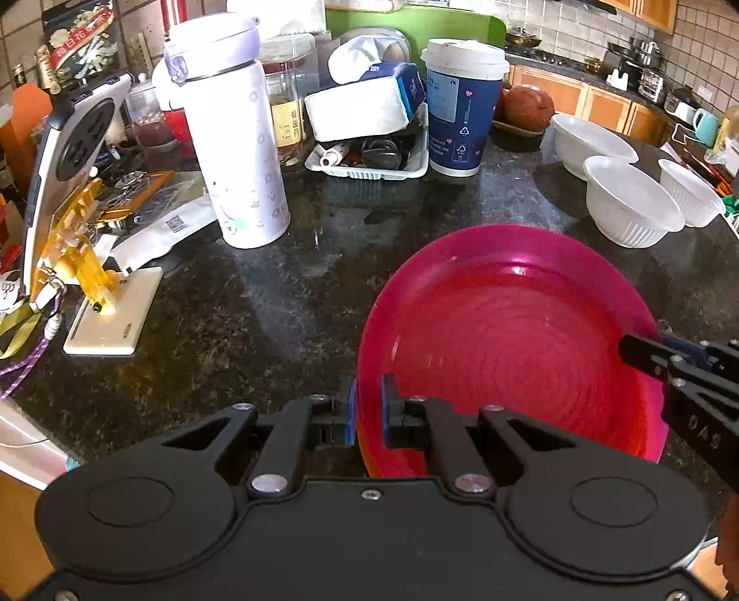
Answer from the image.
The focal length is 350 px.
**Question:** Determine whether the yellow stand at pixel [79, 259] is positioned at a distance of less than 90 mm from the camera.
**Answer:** No

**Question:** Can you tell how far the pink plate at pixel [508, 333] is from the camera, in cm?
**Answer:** 19.3 cm

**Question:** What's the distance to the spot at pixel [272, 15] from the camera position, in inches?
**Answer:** 10.9 in

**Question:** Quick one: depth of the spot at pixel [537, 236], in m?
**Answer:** 0.209 m

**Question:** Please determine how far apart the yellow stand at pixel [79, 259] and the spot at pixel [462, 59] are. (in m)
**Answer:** 0.367 m

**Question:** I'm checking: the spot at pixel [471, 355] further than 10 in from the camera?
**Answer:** No

